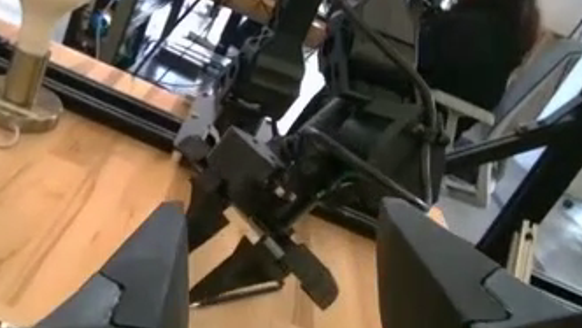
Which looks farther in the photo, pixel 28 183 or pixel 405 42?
pixel 28 183

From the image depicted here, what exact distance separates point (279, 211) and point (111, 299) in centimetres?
37.2

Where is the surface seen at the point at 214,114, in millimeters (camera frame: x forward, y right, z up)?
(704, -97, 62)

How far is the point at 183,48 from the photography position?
3.099 meters

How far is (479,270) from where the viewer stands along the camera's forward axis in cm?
7.9

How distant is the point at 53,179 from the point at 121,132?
15.6 cm

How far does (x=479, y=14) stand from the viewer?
2.257 metres

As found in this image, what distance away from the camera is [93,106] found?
68.2 centimetres

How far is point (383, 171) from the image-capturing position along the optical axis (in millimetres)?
402

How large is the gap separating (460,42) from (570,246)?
2038mm

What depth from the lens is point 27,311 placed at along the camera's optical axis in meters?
0.400

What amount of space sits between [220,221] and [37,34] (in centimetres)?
29.1

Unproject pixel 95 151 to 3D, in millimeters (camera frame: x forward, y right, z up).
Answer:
(627, -223, 14)

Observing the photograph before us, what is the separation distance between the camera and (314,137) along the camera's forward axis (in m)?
0.441

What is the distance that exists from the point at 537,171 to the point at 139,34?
2392 millimetres

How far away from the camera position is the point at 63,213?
510 millimetres

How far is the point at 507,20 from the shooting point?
7.390 feet

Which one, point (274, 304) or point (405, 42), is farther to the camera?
point (274, 304)

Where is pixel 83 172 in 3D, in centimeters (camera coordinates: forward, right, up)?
(57.9, -21.9, -0.9)

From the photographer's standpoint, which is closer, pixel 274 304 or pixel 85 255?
pixel 85 255

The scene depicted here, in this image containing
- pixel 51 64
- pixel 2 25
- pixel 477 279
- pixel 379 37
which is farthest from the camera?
pixel 2 25

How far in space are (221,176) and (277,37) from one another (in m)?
0.253

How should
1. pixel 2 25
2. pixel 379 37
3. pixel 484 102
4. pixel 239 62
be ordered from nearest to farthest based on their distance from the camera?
pixel 379 37
pixel 239 62
pixel 2 25
pixel 484 102
